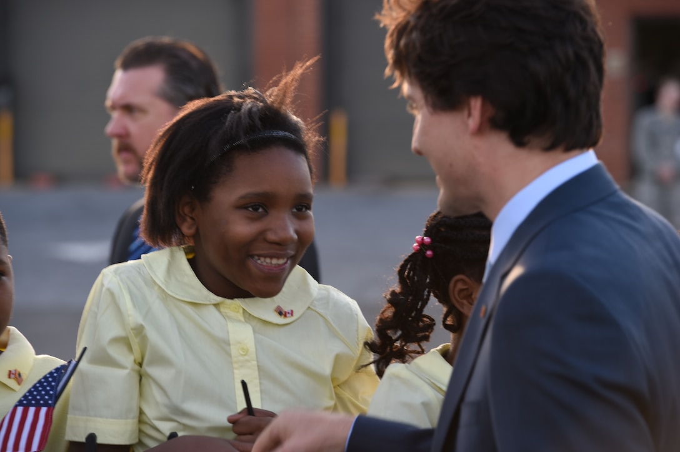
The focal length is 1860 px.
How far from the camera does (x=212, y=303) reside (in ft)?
16.4

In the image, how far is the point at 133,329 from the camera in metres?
4.73

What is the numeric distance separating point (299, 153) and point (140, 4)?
29.8m

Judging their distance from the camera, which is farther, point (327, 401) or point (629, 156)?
point (629, 156)

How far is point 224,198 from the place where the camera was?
5066 mm

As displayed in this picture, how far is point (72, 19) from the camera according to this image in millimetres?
34875

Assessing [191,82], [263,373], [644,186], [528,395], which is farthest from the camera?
[644,186]

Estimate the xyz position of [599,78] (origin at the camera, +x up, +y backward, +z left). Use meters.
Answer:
(0.29, -3.71, -0.52)

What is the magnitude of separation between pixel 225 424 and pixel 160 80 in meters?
3.00

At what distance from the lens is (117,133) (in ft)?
24.2

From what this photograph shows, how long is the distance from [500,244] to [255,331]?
144 centimetres

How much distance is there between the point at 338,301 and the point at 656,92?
102 ft

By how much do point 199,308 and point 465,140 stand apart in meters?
1.45

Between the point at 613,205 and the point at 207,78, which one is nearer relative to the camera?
the point at 613,205

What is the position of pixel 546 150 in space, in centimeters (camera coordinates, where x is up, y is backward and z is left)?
(15, -363, -40)

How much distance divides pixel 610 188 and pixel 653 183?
19.2 meters

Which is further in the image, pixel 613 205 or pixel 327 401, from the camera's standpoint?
pixel 327 401

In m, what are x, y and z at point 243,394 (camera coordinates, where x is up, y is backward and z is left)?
(-0.43, -4.80, 0.25)

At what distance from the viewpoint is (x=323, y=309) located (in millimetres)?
5254

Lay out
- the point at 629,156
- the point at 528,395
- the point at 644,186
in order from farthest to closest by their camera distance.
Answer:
the point at 629,156 → the point at 644,186 → the point at 528,395

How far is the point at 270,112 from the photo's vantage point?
536 centimetres

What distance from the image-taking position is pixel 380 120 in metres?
34.1

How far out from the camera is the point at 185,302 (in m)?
4.97
